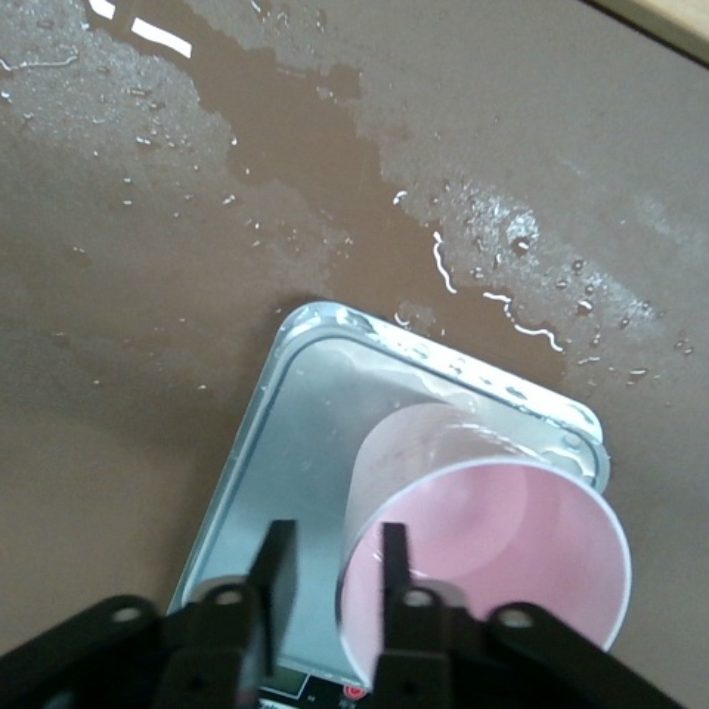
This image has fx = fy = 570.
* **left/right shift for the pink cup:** 2.5 inches to the right.
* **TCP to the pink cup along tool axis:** 2.5 inches.
